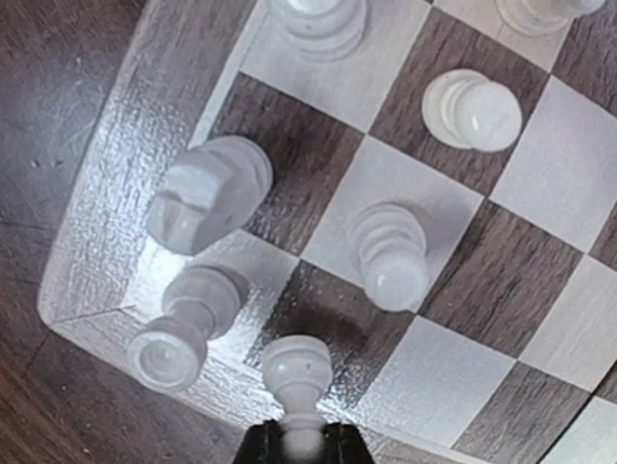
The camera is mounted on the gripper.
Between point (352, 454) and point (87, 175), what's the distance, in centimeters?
About 8 centimeters.
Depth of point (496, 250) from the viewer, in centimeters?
About 11 centimeters.
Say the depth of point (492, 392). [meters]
About 0.12 meters.
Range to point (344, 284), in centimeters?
About 11 centimeters.
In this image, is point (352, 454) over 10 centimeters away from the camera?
No.
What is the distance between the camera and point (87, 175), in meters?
About 0.11 meters.
